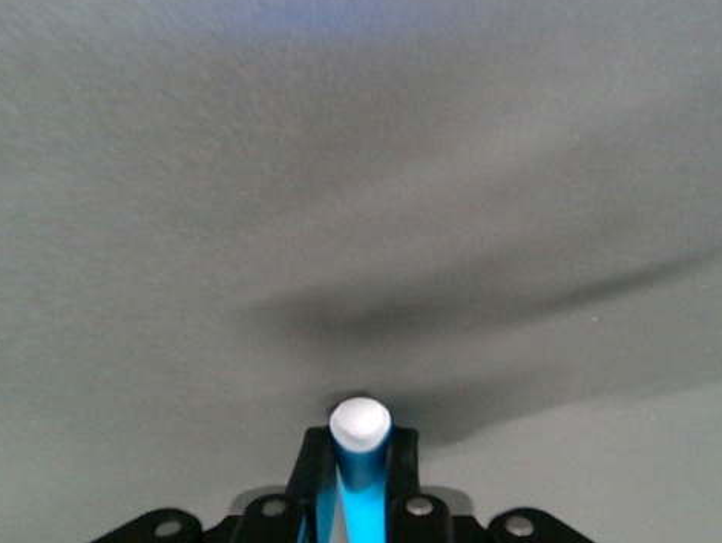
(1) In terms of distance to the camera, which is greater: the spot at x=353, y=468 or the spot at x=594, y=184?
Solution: It's the spot at x=353, y=468.
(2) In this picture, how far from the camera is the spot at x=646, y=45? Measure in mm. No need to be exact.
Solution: Maybe 96 mm.
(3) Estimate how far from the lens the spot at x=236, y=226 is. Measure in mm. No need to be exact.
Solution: Roughly 118 mm from the viewpoint.
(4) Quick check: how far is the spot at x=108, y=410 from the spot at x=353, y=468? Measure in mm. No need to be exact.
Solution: 63 mm or so.
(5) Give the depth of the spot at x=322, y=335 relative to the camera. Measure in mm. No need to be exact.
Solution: It's roughly 137 mm from the lens.
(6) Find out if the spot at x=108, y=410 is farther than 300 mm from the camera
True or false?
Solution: False.
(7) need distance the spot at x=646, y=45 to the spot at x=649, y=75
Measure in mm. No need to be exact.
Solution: Close to 6 mm.
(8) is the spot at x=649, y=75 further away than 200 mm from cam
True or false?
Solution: False.
